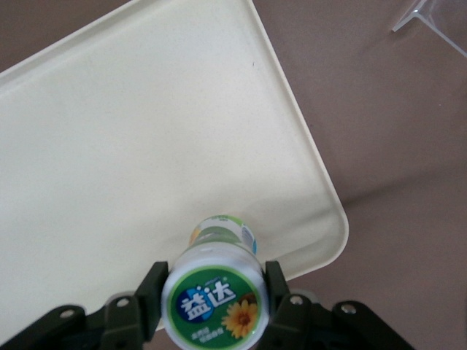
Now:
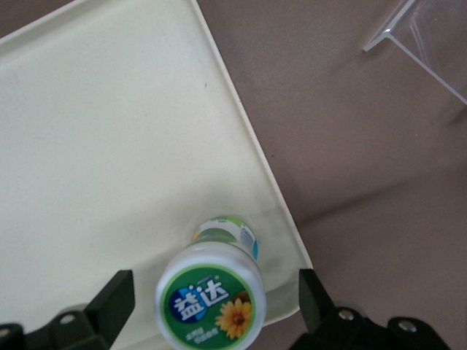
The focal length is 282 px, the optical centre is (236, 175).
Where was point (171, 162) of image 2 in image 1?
[223, 131]
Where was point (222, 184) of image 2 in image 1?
[267, 150]
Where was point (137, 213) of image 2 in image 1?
[192, 176]
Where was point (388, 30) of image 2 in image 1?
[416, 10]
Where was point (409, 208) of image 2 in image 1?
[433, 171]
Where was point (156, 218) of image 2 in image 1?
[209, 181]
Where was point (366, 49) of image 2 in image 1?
[395, 30]
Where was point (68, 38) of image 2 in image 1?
[135, 26]
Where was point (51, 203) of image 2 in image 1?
[118, 169]
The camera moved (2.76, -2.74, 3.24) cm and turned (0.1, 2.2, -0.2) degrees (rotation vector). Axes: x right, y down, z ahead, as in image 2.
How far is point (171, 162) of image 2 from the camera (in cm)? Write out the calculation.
In image 1: (223, 131)
Lens distortion: small
With the camera's turn undone = (223, 131) rotated by (-0.1, -2.2, 0.2) degrees = (212, 131)
Disparity in x = 212 - 171 = 41 px
Pixels from centre = 212 - 236 = -24 px
Depth = (focal length * move right - pixels from centre * move ahead) / disparity = (282 * 2.76 - (-24) * 3.24) / 41 = (778.32 - (-77.76)) / 41 = 856.08 / 41 = 20.9 cm
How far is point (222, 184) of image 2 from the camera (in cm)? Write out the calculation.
In image 1: (267, 150)
Lens distortion: small
With the camera's turn undone = (267, 150) rotated by (-0.1, -2.2, 0.2) degrees = (256, 151)
Disparity in x = 256 - 222 = 34 px
Pixels from centre = 256 - 236 = 20 px
Depth = (focal length * move right - pixels from centre * move ahead) / disparity = (282 * 2.76 - 20 * 3.24) / 34 = (778.32 - 64.8) / 34 = 713.52 / 34 = 21.0 cm
